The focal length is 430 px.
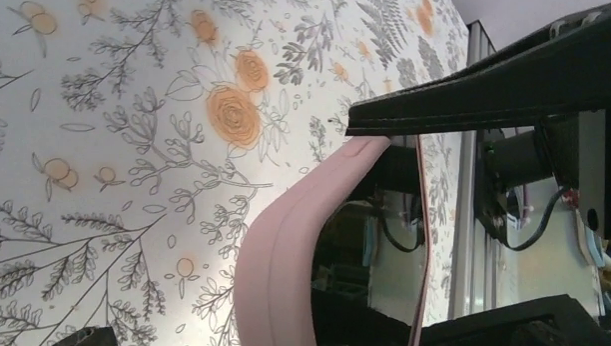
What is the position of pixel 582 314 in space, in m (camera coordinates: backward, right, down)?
(-0.147, 0.096, 0.049)

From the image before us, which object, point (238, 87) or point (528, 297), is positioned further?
point (528, 297)

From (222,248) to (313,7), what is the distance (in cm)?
23.0

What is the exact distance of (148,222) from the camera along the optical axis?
0.197 meters

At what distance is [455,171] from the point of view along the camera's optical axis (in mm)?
493

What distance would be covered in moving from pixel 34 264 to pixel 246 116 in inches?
5.62

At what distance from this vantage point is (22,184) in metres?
0.163

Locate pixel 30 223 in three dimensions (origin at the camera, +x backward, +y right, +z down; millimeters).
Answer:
(-161, -104, 19)

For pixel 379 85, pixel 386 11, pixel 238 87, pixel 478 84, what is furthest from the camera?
pixel 386 11

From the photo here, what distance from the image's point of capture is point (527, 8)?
70.9 centimetres

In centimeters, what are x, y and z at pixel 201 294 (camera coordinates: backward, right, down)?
(-20.5, -5.0, 5.8)

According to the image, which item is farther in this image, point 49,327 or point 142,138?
point 142,138

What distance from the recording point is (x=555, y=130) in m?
0.479

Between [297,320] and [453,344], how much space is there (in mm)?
107

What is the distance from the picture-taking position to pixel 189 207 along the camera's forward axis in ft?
0.706

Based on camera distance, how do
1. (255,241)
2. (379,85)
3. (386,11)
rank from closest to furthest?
(255,241) < (379,85) < (386,11)

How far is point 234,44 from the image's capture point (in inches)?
10.87

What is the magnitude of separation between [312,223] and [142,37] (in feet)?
0.643

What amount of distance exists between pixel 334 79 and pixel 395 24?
174 mm

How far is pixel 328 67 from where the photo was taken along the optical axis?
353 millimetres

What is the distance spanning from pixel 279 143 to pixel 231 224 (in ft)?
0.232

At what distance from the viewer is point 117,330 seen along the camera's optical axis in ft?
0.565

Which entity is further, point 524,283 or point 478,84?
point 524,283
